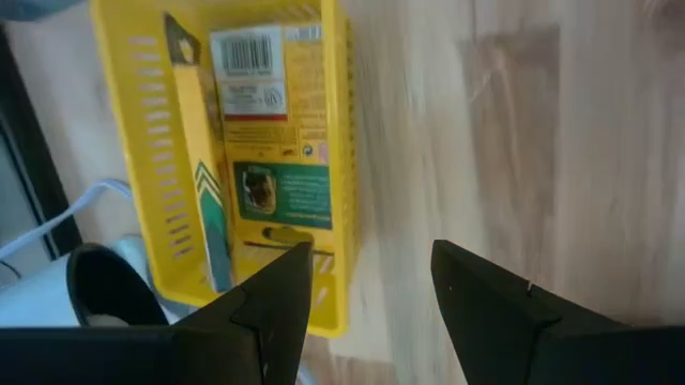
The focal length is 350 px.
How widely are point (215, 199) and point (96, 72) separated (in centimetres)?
17.2

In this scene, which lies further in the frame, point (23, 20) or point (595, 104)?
point (23, 20)

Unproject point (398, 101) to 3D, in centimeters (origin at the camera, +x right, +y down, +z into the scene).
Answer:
(2.7, -4.7, 17.1)

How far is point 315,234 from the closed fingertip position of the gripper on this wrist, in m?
0.08

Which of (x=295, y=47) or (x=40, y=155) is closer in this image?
(x=295, y=47)

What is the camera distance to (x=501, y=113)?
157 millimetres

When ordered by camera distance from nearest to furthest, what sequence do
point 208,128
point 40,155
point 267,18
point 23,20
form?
point 208,128
point 267,18
point 23,20
point 40,155

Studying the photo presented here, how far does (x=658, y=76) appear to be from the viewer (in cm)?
13.3

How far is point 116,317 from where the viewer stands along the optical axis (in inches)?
8.68

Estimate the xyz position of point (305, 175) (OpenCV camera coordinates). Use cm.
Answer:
(-2.0, -1.0, 17.5)

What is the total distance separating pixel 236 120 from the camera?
0.18 metres

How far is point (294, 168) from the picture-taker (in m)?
0.18

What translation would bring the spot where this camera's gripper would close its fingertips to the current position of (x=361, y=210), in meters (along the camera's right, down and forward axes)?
(-0.001, -0.011, 0.087)

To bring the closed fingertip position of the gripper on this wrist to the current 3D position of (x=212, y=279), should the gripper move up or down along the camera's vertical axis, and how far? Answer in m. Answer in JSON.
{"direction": "down", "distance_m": 0.019}

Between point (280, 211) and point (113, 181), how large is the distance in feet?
0.53

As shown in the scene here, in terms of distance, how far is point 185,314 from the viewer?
263 mm

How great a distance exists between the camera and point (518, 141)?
0.16 m

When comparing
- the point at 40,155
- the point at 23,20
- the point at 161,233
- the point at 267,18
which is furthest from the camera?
the point at 40,155

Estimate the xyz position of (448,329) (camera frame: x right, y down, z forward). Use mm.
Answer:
(28, 36, 94)

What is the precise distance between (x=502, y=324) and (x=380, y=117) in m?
0.13

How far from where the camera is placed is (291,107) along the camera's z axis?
16.8cm

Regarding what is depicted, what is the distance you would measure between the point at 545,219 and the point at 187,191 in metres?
0.19

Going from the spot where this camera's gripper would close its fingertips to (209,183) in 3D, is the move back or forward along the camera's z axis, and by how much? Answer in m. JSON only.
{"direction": "forward", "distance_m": 0.034}

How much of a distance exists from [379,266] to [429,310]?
0.125ft

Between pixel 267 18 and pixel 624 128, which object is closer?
pixel 624 128

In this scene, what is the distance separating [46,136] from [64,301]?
0.578ft

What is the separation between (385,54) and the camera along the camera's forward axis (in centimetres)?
16.7
